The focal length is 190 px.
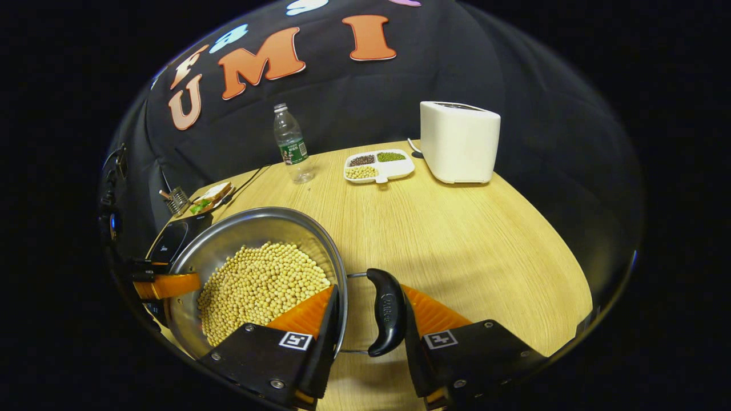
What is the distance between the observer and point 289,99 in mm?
479

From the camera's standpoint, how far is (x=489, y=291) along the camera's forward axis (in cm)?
14.9

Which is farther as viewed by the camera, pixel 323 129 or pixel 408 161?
pixel 323 129

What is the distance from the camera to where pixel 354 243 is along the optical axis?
0.247 metres

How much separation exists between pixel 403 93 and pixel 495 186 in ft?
1.525

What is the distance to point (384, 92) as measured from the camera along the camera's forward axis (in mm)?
497

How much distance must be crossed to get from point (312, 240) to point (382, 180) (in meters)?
0.202

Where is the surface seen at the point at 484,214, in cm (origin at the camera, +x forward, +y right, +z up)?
(24.6, 18.6, -0.8)

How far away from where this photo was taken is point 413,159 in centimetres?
44.0

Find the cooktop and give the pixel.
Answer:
(171, 240)

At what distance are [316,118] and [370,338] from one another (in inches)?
26.40

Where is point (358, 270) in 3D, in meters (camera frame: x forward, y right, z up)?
(0.209, -0.008, -0.082)

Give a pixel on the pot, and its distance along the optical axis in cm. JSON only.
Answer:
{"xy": [251, 228], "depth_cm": 21.9}

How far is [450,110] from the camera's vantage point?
22.6 centimetres

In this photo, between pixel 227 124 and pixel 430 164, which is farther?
pixel 227 124

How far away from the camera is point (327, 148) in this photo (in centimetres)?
63.2

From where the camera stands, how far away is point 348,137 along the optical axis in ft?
1.998

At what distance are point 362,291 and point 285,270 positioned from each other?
3.84 inches

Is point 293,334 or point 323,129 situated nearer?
point 293,334
